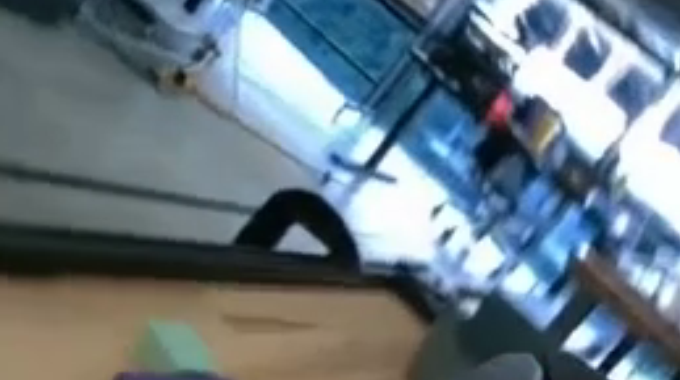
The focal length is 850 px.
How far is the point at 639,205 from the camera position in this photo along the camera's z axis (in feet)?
13.12

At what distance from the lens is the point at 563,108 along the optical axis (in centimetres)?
421.4

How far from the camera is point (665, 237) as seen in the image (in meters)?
3.93

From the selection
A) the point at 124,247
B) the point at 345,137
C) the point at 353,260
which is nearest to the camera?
the point at 124,247

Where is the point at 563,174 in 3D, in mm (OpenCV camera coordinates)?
(1124, -80, 4186)

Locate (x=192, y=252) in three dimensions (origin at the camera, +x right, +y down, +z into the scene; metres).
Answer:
(-0.094, 0.042, 0.574)

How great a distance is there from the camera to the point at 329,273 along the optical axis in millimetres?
714

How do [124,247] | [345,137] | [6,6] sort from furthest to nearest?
1. [345,137]
2. [6,6]
3. [124,247]

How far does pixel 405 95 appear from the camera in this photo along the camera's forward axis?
4543 millimetres

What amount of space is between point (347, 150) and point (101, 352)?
13.878ft

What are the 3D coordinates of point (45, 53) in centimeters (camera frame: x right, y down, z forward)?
(-108.1, -50.3, 338.8)

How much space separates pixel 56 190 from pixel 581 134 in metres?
2.59

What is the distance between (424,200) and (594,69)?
1.10 metres

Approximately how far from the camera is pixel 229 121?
13.772 feet

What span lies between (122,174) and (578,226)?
226.1cm

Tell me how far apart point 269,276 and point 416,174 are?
153.09 inches

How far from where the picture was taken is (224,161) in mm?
3675

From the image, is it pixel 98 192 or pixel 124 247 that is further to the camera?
pixel 98 192

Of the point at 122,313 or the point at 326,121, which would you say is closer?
the point at 122,313

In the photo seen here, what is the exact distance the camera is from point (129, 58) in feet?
12.98

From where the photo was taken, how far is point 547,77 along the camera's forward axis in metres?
4.26

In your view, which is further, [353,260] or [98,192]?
[98,192]

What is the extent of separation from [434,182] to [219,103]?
115.0 cm
